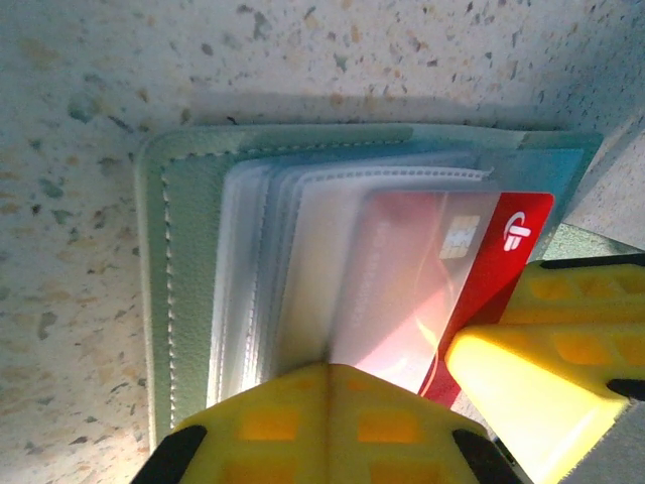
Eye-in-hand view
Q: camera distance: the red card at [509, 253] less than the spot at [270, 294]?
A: no
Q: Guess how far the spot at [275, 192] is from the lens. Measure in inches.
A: 2.6
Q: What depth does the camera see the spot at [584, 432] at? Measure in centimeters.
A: 8.6
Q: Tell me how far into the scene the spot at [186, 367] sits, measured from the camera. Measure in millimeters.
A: 79
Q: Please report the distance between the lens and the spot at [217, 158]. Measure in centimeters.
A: 6.3
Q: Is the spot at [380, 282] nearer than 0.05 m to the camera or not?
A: no
